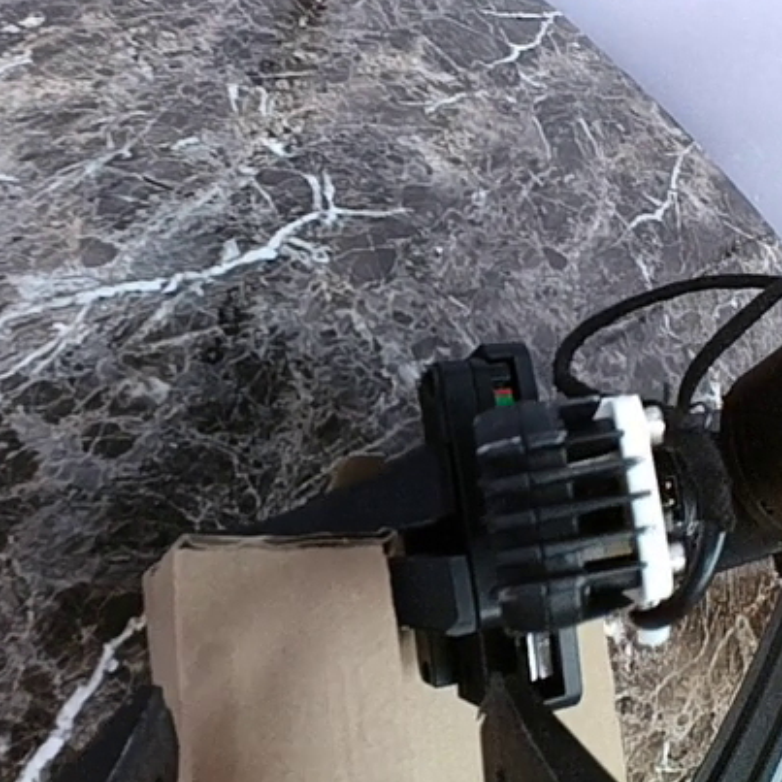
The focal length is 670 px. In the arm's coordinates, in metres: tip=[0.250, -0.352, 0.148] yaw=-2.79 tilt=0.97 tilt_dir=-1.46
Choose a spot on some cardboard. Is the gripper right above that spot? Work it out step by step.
Cardboard: at (307, 716)
Where the gripper would land: (274, 712)
Gap right in the image: about 0.007 m
Gap up in the image: about -0.001 m
Image right, in the arm's axes = (cos(yaw), sin(yaw)) = (cos(-2.79), sin(-2.79)) = (-0.939, -0.344)
Image up, in the arm's axes = (-sin(yaw), cos(yaw)) = (0.344, -0.939)
Move = gap right * image right + gap up * image up = 0.007 * (-0.939, -0.344) + (-0.001) * (0.344, -0.939) = (-0.007, -0.001) m
Goal = tip + move = (0.250, -0.352) + (-0.007, -0.001) = (0.243, -0.353) m
Length of the move = sqrt((-0.007)^2 + (-0.001)^2) = 0.007 m
Lined up (within 0.02 m)? 0.007 < 0.02, so yes
